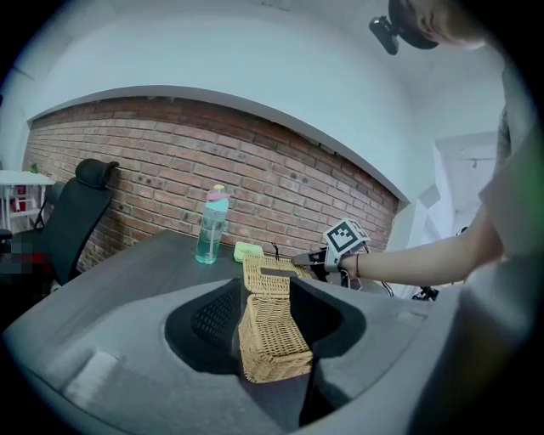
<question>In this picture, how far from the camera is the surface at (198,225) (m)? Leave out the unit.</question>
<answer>0.593</answer>
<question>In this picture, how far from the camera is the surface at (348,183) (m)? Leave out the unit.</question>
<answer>0.765</answer>
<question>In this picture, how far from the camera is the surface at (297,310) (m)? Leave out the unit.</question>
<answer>0.097</answer>
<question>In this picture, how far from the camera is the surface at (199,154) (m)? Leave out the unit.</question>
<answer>0.550</answer>
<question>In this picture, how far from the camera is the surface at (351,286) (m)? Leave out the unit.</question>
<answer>0.236</answer>
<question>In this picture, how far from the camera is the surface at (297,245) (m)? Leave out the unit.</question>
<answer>0.735</answer>
